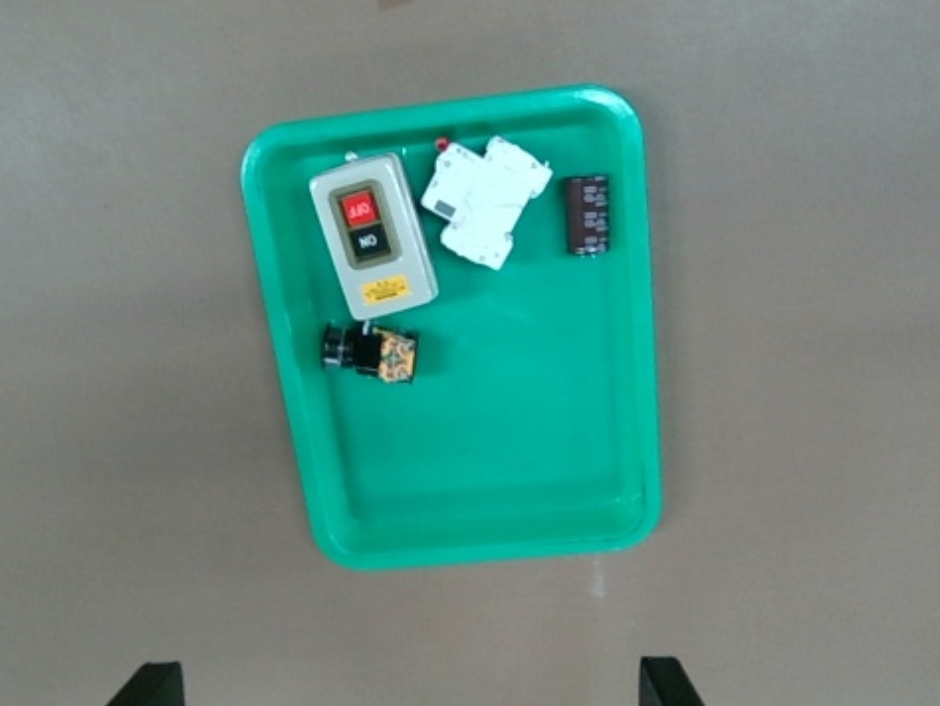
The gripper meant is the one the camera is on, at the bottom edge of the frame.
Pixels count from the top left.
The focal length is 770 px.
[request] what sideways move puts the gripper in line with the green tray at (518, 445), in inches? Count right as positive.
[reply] +2.0
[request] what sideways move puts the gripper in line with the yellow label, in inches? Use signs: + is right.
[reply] -1.5
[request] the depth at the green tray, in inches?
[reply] 23.2
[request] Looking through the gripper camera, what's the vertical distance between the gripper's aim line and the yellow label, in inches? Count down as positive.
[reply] -3.8
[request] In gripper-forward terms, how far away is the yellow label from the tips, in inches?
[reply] 14.0
